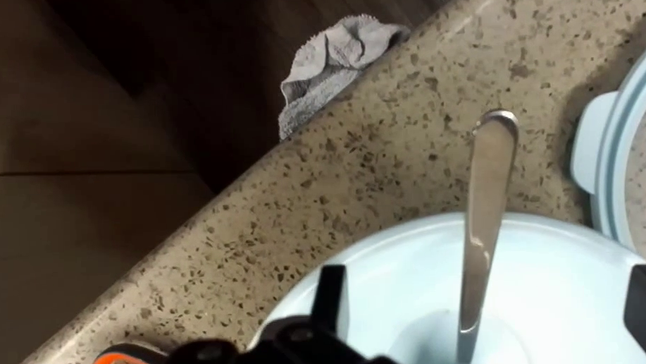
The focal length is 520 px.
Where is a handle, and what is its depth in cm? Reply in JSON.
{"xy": [596, 113], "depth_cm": 23.3}
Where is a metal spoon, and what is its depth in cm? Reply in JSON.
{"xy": [489, 205], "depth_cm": 15.4}
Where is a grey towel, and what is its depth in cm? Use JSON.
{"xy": [332, 59], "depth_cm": 32.9}
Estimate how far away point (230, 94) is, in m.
1.07
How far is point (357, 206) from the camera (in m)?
0.25
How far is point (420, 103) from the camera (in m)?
0.24
